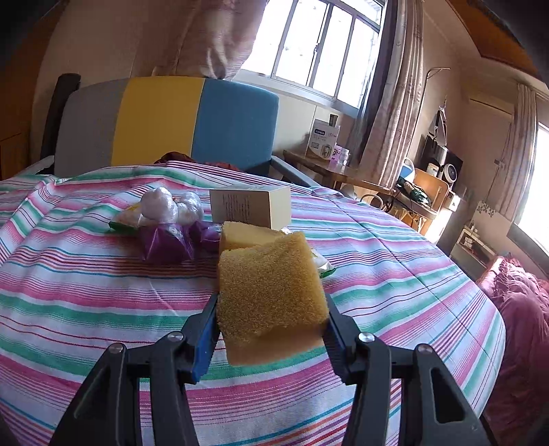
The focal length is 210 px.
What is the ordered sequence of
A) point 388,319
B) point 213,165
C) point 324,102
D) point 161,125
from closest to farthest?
point 388,319
point 213,165
point 161,125
point 324,102

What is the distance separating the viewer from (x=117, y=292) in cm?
14.4

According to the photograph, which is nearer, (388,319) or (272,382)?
(272,382)

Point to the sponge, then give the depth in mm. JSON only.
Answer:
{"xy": [269, 293], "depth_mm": 101}

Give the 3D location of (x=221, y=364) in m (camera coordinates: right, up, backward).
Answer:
(-0.033, -0.084, -0.122)

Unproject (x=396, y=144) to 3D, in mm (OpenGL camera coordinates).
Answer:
(934, 704, -1232)

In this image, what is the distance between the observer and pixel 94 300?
12.6 cm

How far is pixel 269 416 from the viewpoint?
0.09 metres

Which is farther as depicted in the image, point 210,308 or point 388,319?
point 388,319

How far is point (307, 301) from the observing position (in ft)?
0.31

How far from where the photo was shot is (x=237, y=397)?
4.03 inches

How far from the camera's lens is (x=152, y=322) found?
0.437 ft

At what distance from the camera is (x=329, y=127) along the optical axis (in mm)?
1029

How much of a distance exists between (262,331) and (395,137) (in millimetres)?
1654

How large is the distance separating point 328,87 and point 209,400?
1.68 meters

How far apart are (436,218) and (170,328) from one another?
2206 millimetres

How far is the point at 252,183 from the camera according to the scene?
490 millimetres

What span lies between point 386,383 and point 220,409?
0.10 m
